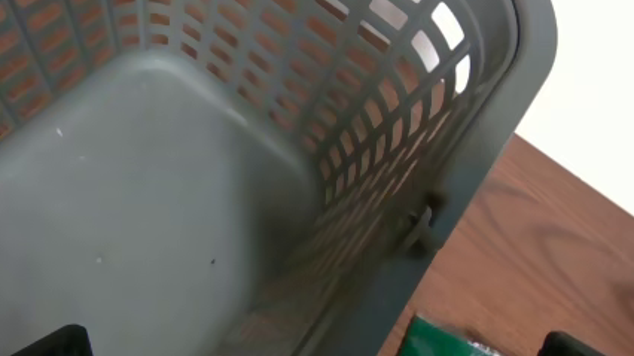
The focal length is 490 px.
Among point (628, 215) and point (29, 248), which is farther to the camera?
point (628, 215)

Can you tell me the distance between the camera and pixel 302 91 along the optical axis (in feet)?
1.294

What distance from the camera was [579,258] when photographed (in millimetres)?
528

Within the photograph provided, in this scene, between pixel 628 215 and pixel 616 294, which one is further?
pixel 628 215

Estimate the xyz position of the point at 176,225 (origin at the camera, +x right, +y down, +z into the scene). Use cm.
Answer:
(-11.7, 4.0, 40.1)

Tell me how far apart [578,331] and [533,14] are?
1.285ft

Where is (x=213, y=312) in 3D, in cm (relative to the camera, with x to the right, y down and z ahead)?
(-8.2, 10.6, 37.9)

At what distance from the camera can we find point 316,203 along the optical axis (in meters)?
0.432

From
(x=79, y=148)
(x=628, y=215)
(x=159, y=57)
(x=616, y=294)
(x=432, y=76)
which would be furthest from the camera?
(x=628, y=215)

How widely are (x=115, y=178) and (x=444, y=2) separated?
293 mm

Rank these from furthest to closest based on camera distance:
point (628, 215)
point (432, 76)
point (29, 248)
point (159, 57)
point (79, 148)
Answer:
point (628, 215) → point (159, 57) → point (79, 148) → point (29, 248) → point (432, 76)

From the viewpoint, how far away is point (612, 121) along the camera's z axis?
1.645ft

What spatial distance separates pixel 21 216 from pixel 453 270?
387 mm

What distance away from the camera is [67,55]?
1.241 ft

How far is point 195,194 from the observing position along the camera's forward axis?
0.416m

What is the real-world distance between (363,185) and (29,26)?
9.88 inches

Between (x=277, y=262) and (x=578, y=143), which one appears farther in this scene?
(x=578, y=143)

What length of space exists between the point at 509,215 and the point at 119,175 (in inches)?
15.67

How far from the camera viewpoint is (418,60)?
0.293 metres

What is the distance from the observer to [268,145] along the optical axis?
1.483 feet

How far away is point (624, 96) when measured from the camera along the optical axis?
475 mm

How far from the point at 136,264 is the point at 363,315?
279 millimetres

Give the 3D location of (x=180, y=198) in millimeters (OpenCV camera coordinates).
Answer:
(-116, 18, 411)
